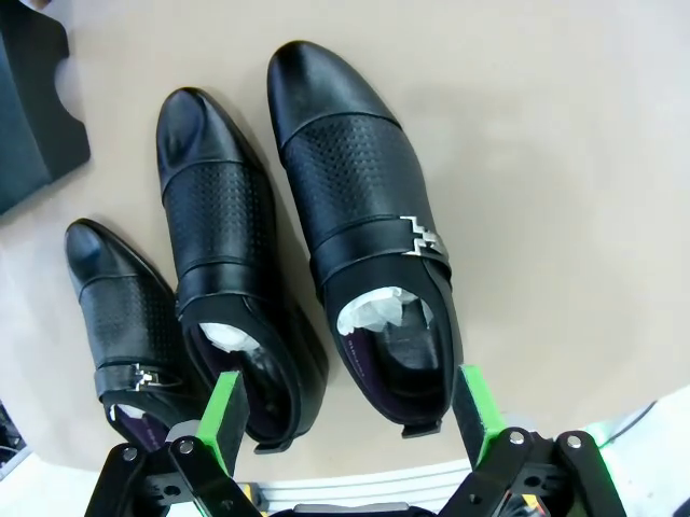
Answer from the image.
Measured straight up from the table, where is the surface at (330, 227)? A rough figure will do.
3 inches

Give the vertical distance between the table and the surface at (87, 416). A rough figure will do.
0 inches

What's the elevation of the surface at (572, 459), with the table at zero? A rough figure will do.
9 inches

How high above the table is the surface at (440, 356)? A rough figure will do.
3 inches

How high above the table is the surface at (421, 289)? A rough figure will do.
3 inches

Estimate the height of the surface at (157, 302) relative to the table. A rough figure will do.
1 inch

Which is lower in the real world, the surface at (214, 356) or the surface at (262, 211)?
the surface at (262, 211)

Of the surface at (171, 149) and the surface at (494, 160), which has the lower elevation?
the surface at (494, 160)

